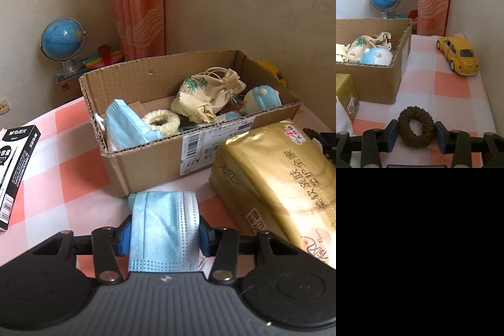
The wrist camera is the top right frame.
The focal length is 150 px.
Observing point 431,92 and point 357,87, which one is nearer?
point 357,87

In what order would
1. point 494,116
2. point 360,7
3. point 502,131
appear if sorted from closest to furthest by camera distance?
1. point 502,131
2. point 494,116
3. point 360,7

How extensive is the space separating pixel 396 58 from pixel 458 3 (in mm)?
438

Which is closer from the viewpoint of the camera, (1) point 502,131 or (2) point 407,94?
(1) point 502,131

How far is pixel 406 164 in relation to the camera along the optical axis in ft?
0.449

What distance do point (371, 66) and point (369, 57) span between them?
0.026m

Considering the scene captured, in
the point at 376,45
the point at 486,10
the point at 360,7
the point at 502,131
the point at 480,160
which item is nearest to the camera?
the point at 480,160

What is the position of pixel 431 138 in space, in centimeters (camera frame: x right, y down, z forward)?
(1.1, 5.0, 13.4)

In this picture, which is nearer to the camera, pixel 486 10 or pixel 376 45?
pixel 376 45

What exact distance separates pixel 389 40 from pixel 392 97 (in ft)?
0.333

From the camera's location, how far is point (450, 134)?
9.9cm

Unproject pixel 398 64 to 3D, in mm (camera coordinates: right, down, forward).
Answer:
(-26, -24, 187)

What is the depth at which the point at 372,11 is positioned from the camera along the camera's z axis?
3.475 feet

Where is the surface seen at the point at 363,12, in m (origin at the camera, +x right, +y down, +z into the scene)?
(-0.445, -0.570, 1.058)

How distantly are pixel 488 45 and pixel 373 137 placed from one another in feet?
0.749

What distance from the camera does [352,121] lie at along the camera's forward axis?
170mm

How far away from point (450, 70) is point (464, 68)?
2.7 centimetres

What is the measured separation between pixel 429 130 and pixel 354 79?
3.95 inches

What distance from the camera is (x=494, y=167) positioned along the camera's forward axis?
0.171ft

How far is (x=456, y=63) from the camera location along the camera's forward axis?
0.244 metres

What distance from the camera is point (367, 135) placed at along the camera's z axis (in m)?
0.087

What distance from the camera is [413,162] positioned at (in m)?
0.138

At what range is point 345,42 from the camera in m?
0.279
